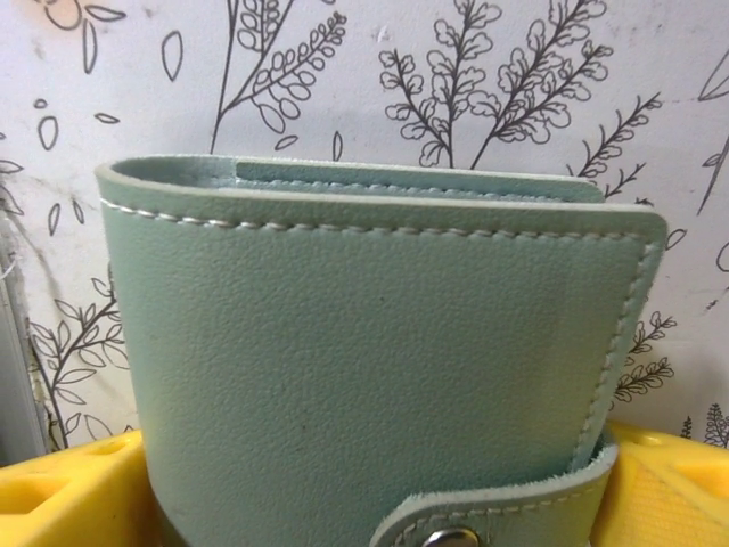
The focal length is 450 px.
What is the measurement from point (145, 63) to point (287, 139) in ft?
0.075

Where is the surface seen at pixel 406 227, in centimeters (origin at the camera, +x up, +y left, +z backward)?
(0.5, -0.4, -4.7)

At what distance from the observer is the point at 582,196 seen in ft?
0.220

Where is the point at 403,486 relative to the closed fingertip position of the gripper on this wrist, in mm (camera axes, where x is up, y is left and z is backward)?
(7, -4, 34)

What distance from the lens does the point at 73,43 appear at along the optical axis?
63 millimetres

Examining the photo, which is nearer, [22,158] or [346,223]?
[346,223]

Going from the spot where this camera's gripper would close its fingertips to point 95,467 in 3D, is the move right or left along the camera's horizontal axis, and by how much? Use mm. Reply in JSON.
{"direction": "left", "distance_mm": 45}

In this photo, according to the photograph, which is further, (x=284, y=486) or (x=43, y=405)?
(x=43, y=405)

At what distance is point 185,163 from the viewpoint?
6.3 cm

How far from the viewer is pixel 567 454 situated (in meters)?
0.063

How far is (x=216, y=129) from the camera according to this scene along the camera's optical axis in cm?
6.8

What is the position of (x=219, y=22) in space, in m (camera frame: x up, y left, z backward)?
(0.036, 0.021, -0.063)

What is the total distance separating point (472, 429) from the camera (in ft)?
0.188

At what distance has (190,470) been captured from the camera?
0.200 ft

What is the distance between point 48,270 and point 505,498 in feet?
0.267

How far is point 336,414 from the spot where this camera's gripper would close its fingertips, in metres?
0.042

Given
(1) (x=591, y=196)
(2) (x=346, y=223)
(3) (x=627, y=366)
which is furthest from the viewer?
(3) (x=627, y=366)

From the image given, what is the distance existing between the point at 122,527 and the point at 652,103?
0.353 ft

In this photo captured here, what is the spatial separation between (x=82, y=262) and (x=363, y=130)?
0.053 meters

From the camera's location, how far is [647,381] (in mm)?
88

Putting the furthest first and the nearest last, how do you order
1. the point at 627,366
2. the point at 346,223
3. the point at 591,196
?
1. the point at 627,366
2. the point at 591,196
3. the point at 346,223

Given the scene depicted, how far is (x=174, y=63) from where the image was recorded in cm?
6.4

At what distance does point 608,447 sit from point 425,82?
65mm

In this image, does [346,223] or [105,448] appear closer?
[346,223]

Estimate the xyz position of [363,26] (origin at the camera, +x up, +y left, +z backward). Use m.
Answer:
(0.035, 0.001, -0.063)

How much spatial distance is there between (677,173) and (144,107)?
8.6 cm
